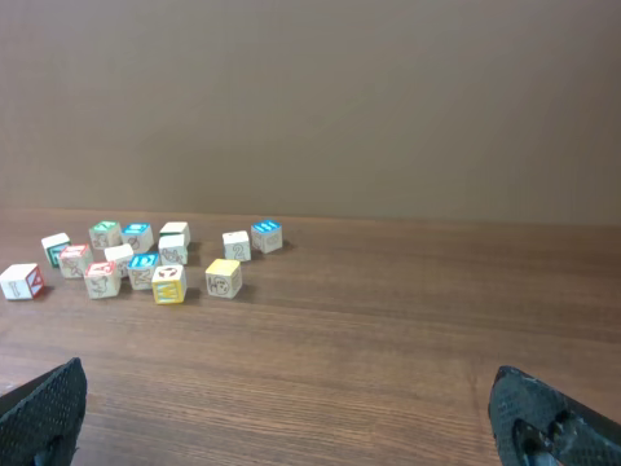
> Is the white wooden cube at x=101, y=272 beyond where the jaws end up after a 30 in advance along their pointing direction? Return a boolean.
false
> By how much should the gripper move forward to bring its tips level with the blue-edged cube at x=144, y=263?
roughly 13.4 in
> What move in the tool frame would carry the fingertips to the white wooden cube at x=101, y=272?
8.2 in left, 6.3 in down and 12.9 in forward
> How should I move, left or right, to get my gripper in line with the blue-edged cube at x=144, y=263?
left
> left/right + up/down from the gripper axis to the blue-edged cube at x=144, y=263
6.5 in left and 6.2 in down
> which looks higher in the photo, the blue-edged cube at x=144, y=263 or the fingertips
the blue-edged cube at x=144, y=263
